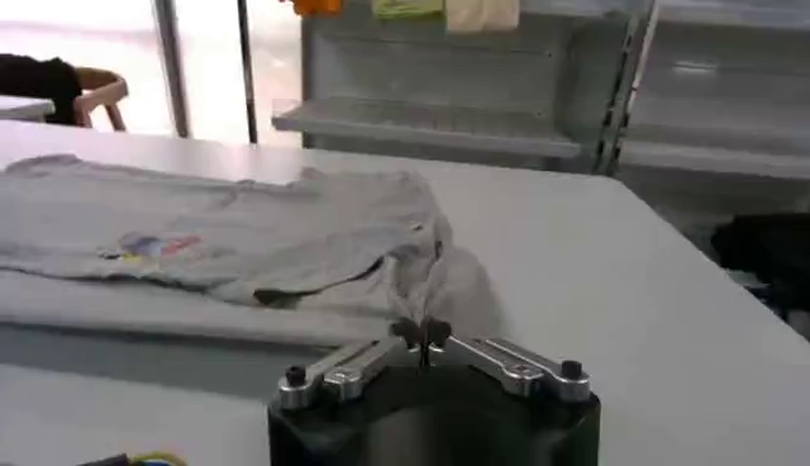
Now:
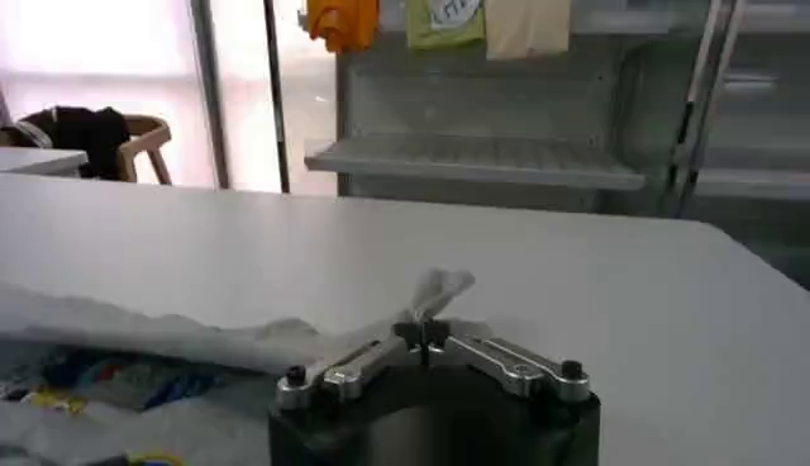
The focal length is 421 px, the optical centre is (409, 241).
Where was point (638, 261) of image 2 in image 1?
[555, 203]
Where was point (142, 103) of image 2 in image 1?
[94, 55]
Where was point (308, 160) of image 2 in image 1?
[275, 120]
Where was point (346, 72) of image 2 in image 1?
[312, 36]
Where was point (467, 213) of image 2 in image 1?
[424, 165]
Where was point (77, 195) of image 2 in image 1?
[65, 140]
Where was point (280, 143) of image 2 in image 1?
[249, 100]
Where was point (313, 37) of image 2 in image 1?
[281, 0]
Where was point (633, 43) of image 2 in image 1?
[578, 24]
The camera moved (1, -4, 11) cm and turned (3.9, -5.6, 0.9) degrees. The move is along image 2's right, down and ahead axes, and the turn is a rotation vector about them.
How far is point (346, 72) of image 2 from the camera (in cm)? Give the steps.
In image 1: (312, 36)
Lens distortion: small
With the camera's turn undone = (312, 36) rotated by (-3.9, 5.6, -0.9) degrees = (354, 75)
Shift in x = 354 - 346 = 8 px, too small to triangulate
Estimated depth ≈ 144.0 cm
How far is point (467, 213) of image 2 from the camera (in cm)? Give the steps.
In image 1: (424, 165)
Lens distortion: small
With the camera's turn undone = (424, 165) rotated by (-3.9, 5.6, -0.9) degrees = (464, 193)
Shift in y = 193 - 213 = -20 px
Pixels from centre = 193 - 241 = -48 px
Depth = (focal length · move down - pixels from centre · move ahead) / shift = (421 · (-4) - (-48) · 11) / (-20) = (-1684 - (-528)) / (-20) = -1156 / (-20) = 57.8 cm
